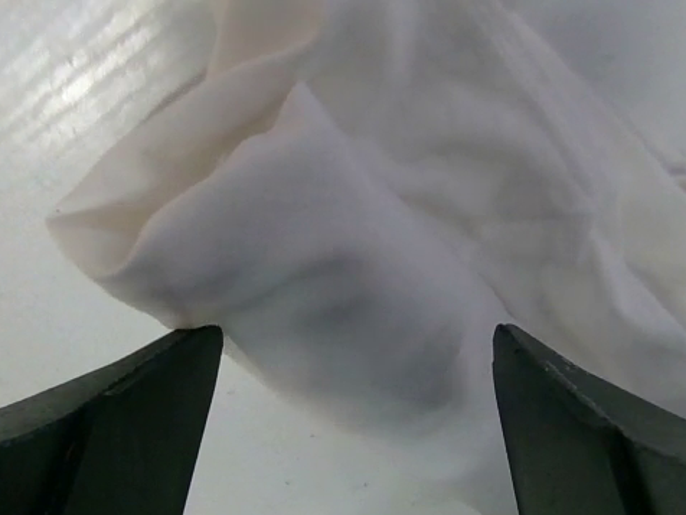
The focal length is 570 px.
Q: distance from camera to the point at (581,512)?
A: 3.3 in.
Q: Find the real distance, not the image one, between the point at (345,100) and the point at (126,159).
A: 2.4 in.
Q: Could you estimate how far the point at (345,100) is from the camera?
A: 6.0 in.
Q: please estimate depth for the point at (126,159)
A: 6.1 in.
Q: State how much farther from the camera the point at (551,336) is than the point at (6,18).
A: 2.4 in.
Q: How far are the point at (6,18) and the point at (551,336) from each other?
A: 7.5 in.
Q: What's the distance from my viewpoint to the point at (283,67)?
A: 5.6 in.
